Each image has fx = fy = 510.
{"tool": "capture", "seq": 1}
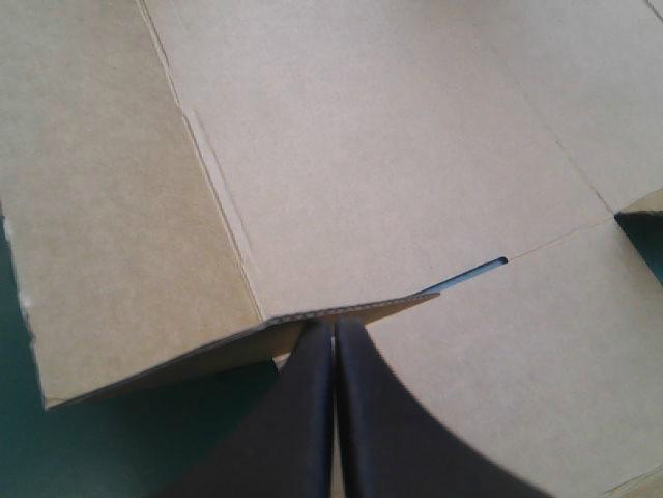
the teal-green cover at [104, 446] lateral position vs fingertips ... Left by 0.090 metres.
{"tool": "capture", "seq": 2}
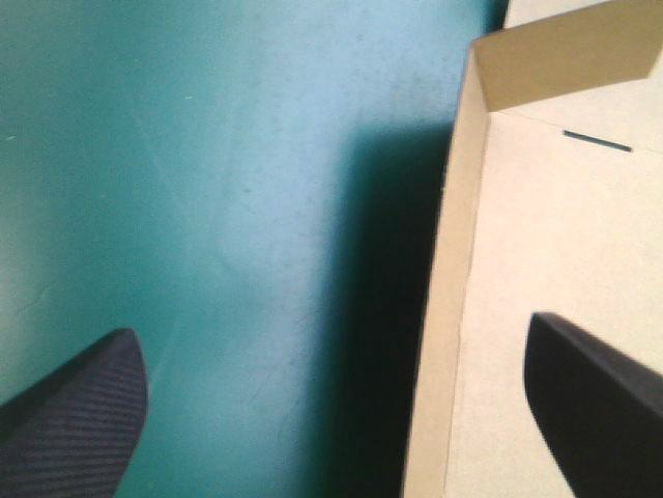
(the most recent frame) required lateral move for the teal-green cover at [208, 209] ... Left.
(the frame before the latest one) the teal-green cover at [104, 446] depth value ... 0.207 metres.
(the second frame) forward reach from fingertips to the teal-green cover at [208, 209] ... 0.154 metres.
